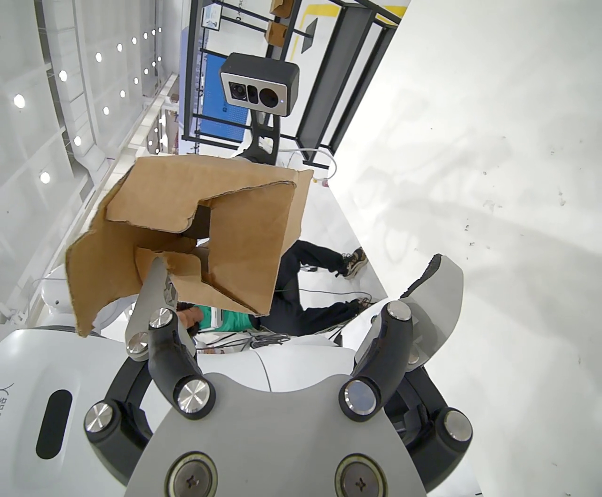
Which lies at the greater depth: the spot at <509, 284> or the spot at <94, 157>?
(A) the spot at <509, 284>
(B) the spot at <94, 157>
B
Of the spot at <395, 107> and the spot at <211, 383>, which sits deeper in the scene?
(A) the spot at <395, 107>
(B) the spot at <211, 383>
A
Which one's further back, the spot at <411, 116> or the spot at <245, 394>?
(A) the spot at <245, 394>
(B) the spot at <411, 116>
B
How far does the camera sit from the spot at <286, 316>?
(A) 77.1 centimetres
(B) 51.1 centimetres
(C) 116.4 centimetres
C
